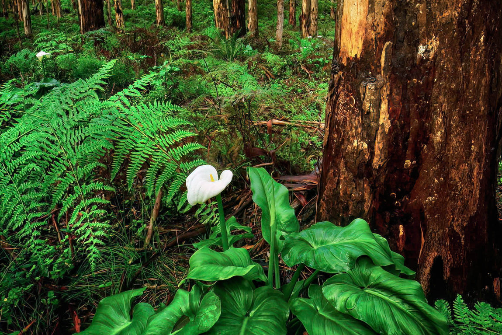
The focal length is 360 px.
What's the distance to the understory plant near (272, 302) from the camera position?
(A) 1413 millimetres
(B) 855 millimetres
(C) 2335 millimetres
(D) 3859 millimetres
(B) 855 millimetres
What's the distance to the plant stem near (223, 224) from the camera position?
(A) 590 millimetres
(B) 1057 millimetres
(B) 1057 millimetres
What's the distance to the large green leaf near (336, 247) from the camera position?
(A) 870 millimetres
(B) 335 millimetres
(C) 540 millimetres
(A) 870 millimetres
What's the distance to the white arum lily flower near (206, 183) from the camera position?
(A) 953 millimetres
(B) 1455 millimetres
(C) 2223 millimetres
(A) 953 millimetres
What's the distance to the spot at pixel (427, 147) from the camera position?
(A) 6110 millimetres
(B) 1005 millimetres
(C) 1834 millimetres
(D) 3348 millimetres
(B) 1005 millimetres
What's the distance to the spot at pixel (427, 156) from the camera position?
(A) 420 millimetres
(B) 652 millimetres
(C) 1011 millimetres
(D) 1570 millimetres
(C) 1011 millimetres
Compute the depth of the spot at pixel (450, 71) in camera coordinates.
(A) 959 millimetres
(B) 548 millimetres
(A) 959 millimetres
